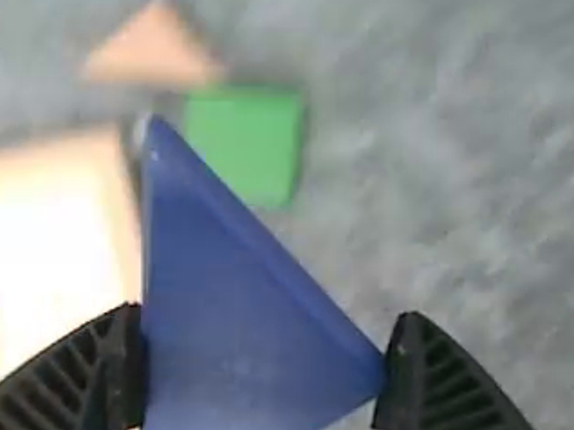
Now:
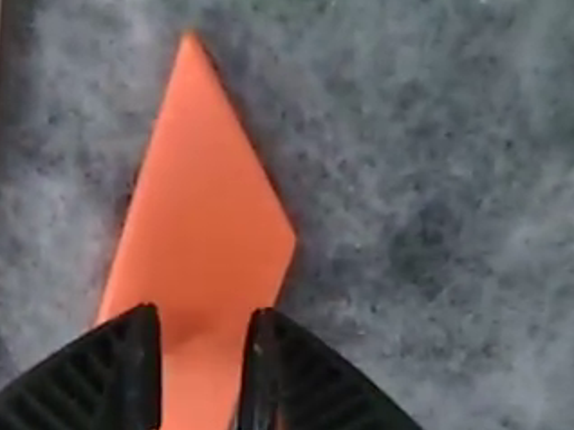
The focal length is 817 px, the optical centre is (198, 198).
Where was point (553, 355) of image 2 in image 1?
[470, 315]
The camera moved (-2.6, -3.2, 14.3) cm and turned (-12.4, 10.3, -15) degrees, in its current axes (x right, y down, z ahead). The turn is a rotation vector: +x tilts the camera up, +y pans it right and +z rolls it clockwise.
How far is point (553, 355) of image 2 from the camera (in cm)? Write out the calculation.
Match in image 1: (470, 315)
Lens distortion: small
Without the rotation = (470, 315) rotated by (12.4, -10.3, 15) degrees = (298, 182)
Shift in x = 298 − 553 = -255 px
Pixels from centre = 298 − 198 = 100 px
Depth = (focal length × move right − pixels from centre × move ahead) / shift = (817 × (-2.6) − 100 × 14.3) / (-255) = (-2124.2 − 1430) / (-255) = -3554.2 / (-255) = 13.9 cm
